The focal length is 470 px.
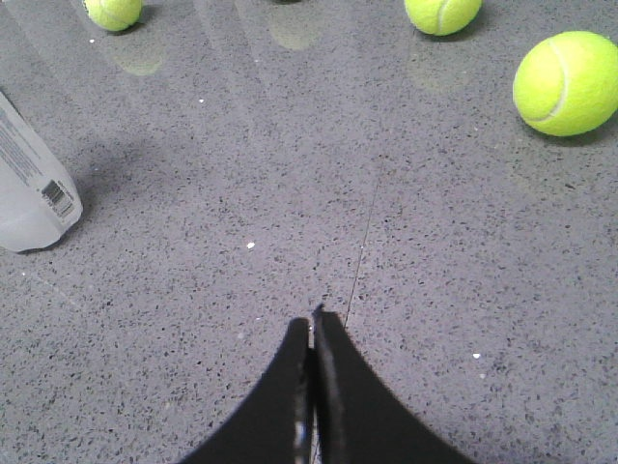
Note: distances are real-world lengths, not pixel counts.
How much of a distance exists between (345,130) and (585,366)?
23.9cm

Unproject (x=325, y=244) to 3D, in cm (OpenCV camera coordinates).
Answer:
(0.9, 1.5, 31.4)

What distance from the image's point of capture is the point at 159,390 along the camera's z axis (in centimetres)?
27.2

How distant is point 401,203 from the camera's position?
0.323 metres

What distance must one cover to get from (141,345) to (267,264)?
92mm

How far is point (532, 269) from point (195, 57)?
429mm

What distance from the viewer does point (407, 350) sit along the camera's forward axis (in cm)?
25.5

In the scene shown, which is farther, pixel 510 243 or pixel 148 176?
pixel 148 176

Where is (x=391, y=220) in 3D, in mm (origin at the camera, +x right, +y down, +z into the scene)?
(53, -1, 316)

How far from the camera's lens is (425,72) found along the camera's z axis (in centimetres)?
41.5

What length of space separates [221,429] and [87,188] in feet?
1.314

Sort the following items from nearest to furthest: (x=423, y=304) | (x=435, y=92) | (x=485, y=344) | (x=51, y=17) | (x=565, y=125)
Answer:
(x=485, y=344) < (x=423, y=304) < (x=565, y=125) < (x=435, y=92) < (x=51, y=17)

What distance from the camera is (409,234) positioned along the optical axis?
11.99 inches

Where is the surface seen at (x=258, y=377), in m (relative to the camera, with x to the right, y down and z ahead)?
(-0.030, 0.086, 0.264)

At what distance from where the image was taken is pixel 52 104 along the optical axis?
544 millimetres

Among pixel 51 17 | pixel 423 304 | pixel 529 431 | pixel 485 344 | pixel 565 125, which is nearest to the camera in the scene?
pixel 529 431

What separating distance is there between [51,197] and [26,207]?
19 mm

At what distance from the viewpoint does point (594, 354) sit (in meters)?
0.233

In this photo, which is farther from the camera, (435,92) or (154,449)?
(435,92)

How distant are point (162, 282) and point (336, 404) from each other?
27.0cm

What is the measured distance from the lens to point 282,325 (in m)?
0.281

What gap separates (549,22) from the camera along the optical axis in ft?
1.385

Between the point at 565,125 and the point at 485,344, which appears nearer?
the point at 485,344
